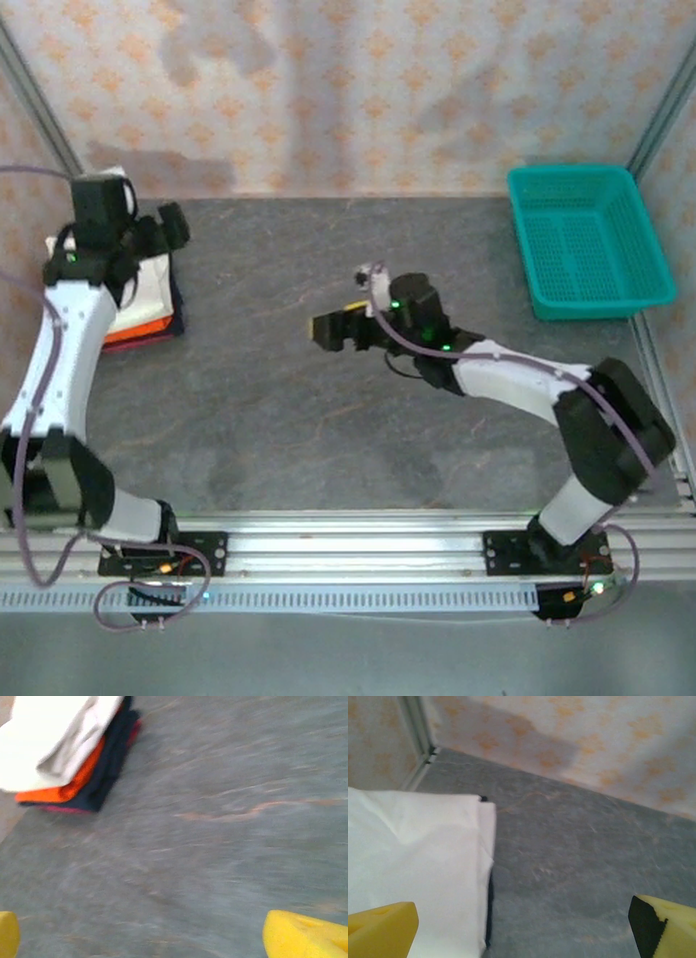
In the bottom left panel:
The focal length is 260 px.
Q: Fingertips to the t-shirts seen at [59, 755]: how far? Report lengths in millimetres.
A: 334 mm.
